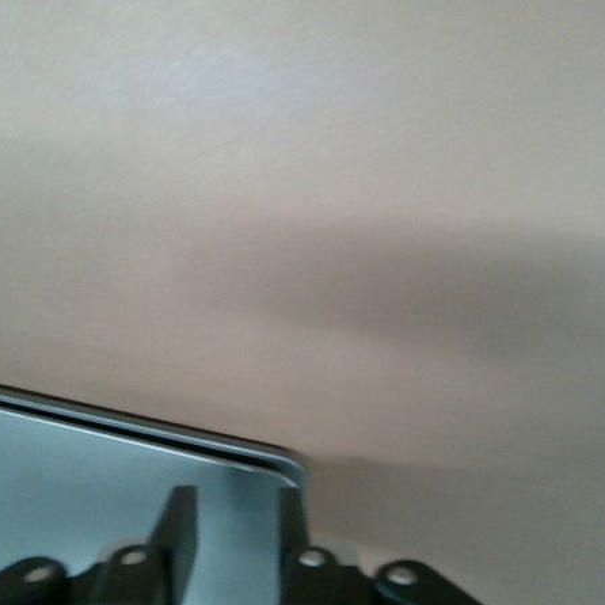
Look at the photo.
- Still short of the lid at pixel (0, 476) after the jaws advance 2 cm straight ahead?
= Yes.
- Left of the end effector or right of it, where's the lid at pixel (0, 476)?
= left
